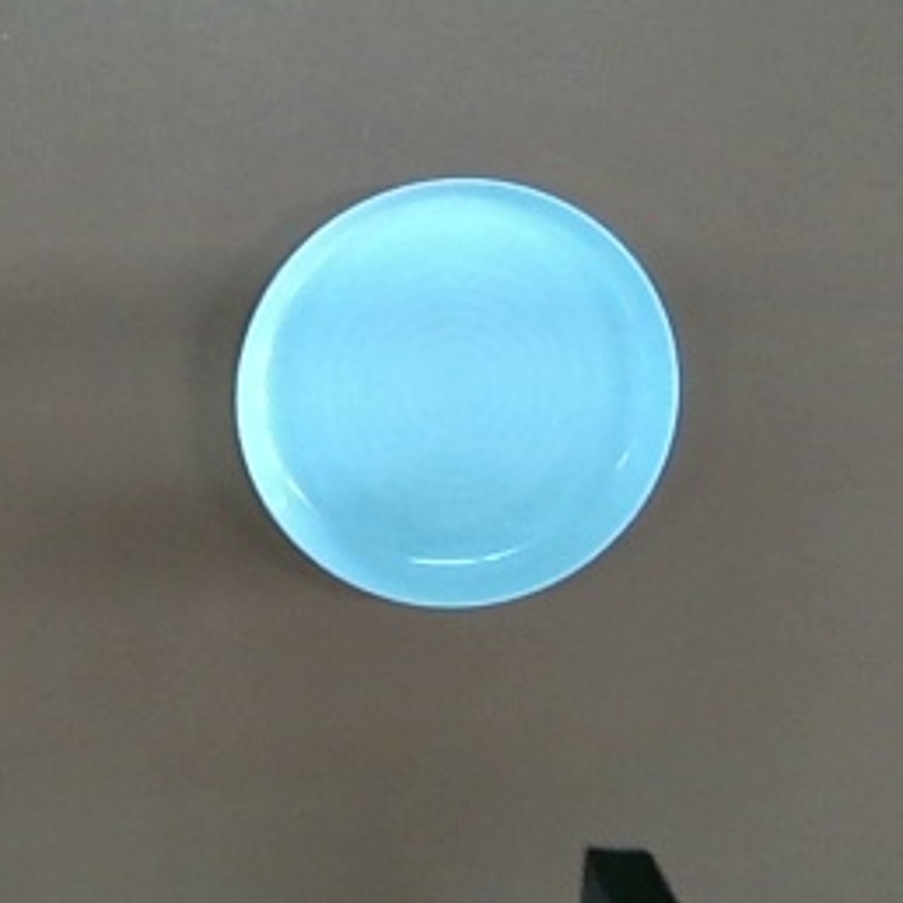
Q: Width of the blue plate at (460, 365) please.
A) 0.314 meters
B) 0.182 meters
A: B
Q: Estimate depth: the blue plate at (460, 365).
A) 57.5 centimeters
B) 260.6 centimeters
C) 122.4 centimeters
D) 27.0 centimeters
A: A
